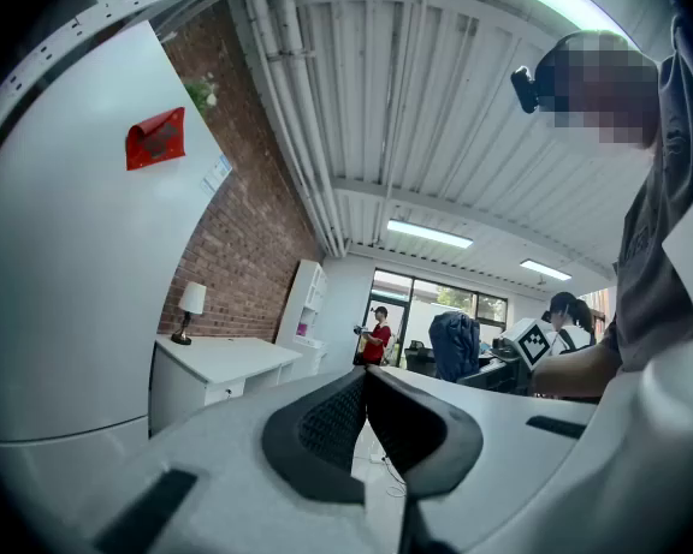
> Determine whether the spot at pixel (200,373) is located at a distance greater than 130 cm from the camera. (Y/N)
N
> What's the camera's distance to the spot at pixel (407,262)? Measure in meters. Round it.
3.77
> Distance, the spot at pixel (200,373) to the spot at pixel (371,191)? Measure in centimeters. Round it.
231
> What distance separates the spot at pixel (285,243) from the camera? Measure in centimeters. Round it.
221
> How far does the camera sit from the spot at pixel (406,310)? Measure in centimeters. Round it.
388
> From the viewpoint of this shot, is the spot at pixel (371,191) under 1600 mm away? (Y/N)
N
